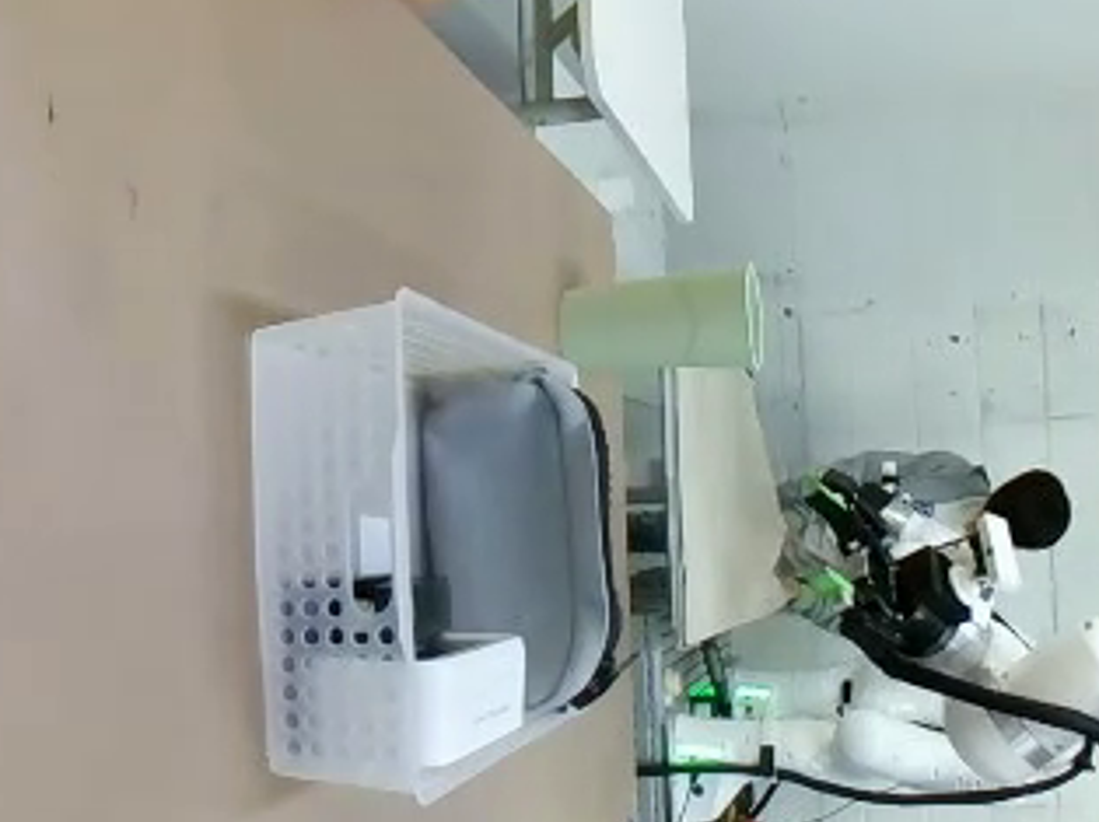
Distance of the basket at [313, 529] from the lens?
521 mm
Give your best guess for how wide the cup at [670, 320] is.
76 mm
At what distance from the camera does the cup at [670, 320] appear?
989 mm
